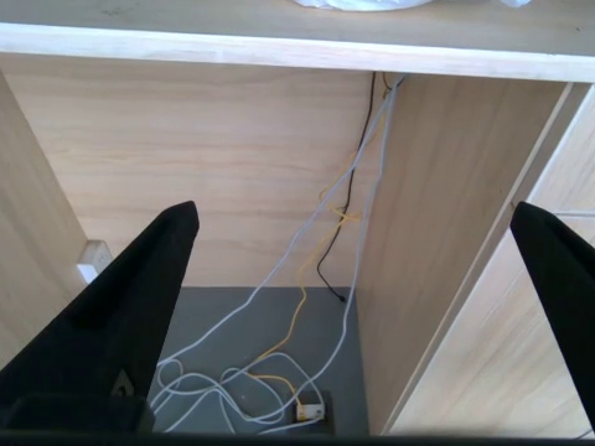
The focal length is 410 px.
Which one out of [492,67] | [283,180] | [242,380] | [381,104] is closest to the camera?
[492,67]

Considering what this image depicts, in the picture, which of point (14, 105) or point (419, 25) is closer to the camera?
point (419, 25)

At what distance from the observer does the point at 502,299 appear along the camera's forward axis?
553 millimetres

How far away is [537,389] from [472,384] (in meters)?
0.13

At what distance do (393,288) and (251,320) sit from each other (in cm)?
60.5

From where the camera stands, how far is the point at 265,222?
1.22 meters

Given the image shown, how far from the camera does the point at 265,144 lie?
3.377 feet

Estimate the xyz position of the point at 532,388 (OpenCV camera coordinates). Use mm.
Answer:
(441, 311, 742)

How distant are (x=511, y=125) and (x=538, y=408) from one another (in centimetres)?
65.3

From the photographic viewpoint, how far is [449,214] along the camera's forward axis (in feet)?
2.02

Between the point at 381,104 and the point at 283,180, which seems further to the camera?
the point at 283,180

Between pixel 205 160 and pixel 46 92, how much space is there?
0.36 m

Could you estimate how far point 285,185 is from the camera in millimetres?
1118

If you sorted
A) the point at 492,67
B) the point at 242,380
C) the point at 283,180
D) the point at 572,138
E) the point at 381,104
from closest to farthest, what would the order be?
the point at 492,67 → the point at 572,138 → the point at 381,104 → the point at 283,180 → the point at 242,380

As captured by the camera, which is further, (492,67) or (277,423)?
(277,423)

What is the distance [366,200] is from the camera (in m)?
1.14

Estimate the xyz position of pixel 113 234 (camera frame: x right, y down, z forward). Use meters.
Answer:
(-0.536, 0.036, 1.271)

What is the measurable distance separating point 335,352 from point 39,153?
3.148ft

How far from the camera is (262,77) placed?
2.981 ft

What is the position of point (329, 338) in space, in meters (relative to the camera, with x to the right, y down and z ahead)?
(0.105, 0.370, 1.314)

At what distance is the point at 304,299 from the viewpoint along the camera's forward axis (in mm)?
1405

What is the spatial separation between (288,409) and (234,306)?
37.8 cm

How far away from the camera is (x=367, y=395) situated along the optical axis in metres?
1.18
